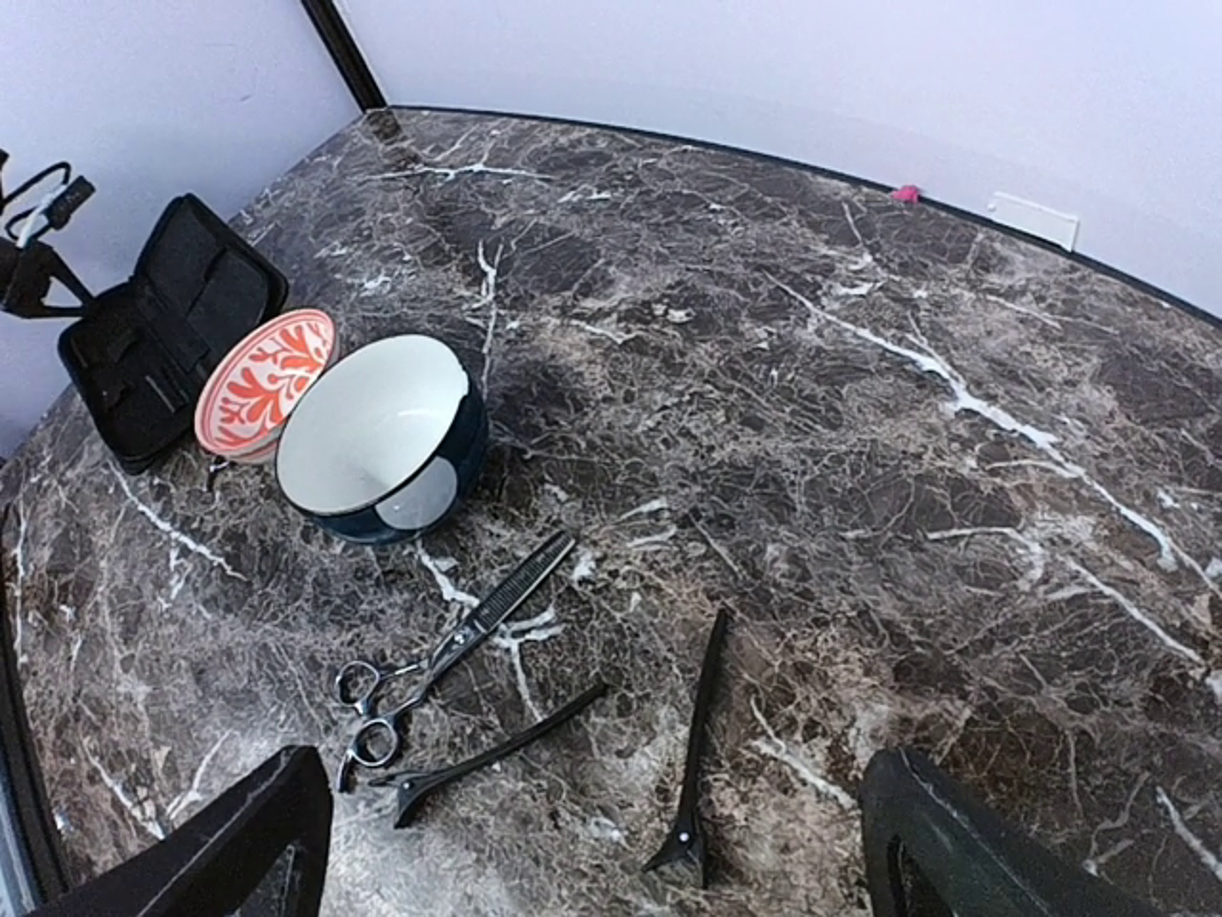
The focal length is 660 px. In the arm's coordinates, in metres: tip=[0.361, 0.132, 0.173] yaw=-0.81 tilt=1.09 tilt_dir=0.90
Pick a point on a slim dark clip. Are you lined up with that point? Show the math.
Slim dark clip: at (684, 841)
Going straight down, the gripper lands at: (702, 833)
Gap right in the picture ~ -0.006 m
Gap up in the picture ~ -0.003 m
Picture right, in the arm's axes = (cos(yaw), sin(yaw)) = (cos(-0.81), sin(-0.81)) = (0.689, -0.724)
Picture up, in the arm's axes = (-sin(yaw), cos(yaw)) = (0.724, 0.689)
Move = gap right * picture right + gap up * picture up = -0.006 * (0.689, -0.724) + (-0.003) * (0.724, 0.689) = (-0.006, 0.002) m
Goal = tip + move = (0.361, 0.132) + (-0.006, 0.002) = (0.355, 0.134) m
Length of the move = sqrt((-0.006)**2 + 0.002**2) = 0.006 m
Lined up (within 0.02 m)? 0.006 < 0.02, so yes
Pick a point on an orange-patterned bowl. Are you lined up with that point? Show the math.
Orange-patterned bowl: at (260, 381)
Going straight down, the gripper lands at: (702, 833)
Gap right in the picture ~ -0.274 m
Gap up in the picture ~ 0.275 m
Picture right, in the arm's axes = (cos(yaw), sin(yaw)) = (cos(-0.81), sin(-0.81)) = (0.689, -0.724)
Picture up, in the arm's axes = (-sin(yaw), cos(yaw)) = (0.724, 0.689)
Move = gap right * picture right + gap up * picture up = -0.274 * (0.689, -0.724) + 0.275 * (0.724, 0.689) = (0.010, 0.388) m
Goal = tip + move = (0.361, 0.132) + (0.010, 0.388) = (0.371, 0.520) m
Length of the move = sqrt(0.010**2 + 0.388**2) = 0.388 m
Lined up (within 0.02 m)? 0.388 >= 0.02, so no
